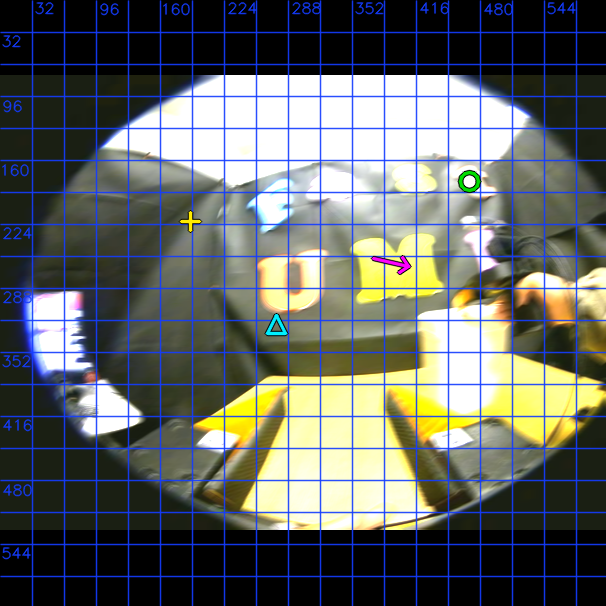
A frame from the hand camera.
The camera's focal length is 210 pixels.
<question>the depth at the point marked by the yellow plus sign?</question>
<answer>80.2 centimetres</answer>
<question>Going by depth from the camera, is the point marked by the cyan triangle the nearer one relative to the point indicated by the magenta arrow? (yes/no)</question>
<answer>no</answer>
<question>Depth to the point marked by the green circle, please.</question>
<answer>60.8 centimetres</answer>
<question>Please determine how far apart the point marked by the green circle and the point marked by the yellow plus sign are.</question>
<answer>146.7 centimetres</answer>
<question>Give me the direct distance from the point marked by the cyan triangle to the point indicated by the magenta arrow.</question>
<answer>62.1 centimetres</answer>
